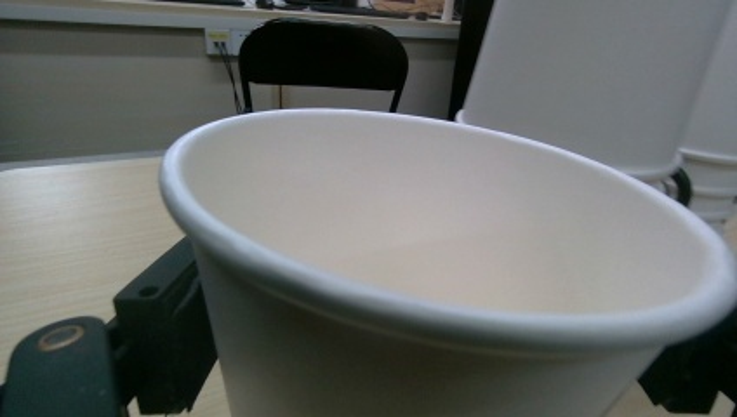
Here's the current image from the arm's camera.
Find the distance between point (484, 292) and the camera. Use a full sentence. Answer: As far as I can tell, point (484, 292) is 10.0 centimeters from the camera.
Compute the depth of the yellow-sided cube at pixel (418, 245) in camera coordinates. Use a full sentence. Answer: I can't see the yellow-sided cube here.
Is point (565, 61) at a shallower depth than point (247, 72)? Yes or no? Answer: Yes
